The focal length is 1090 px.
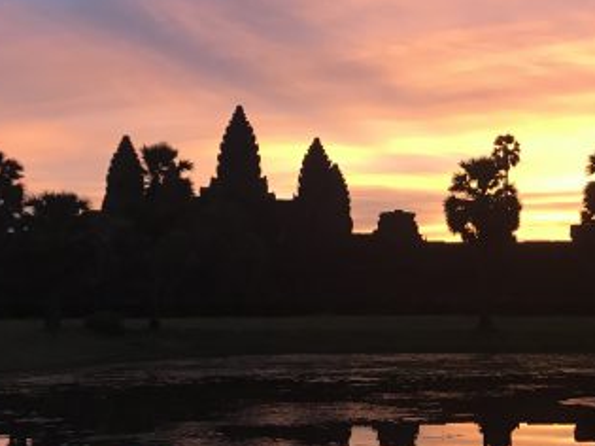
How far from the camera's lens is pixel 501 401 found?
29.3m

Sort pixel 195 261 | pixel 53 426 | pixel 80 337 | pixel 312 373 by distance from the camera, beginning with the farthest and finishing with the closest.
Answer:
pixel 195 261 → pixel 80 337 → pixel 312 373 → pixel 53 426

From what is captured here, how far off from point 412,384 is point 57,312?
79.2ft

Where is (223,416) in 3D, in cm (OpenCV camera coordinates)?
(-174, 466, 2660)

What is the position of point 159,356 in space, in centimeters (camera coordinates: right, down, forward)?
(-603, 589, 4932)

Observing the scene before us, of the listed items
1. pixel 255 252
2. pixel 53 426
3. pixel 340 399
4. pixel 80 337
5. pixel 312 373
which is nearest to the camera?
pixel 53 426

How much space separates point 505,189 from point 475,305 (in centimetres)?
1190

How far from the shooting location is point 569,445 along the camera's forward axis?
21241mm

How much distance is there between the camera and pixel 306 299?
80.1m

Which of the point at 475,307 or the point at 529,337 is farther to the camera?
the point at 475,307

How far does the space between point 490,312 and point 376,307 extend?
12883mm

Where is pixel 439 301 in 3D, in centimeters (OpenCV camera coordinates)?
(1001, 556, 7651)

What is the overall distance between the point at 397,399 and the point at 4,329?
2564 centimetres

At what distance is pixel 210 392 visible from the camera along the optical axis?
32942mm

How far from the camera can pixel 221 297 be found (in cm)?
7981

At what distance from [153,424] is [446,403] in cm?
810

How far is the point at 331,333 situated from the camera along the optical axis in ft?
186

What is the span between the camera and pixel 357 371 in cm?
4035

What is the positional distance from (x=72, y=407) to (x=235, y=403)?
4186 mm

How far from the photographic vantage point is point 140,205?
210ft

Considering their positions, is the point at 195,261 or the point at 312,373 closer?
the point at 312,373

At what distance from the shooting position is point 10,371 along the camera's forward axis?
40.4m

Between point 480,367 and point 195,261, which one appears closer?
point 480,367
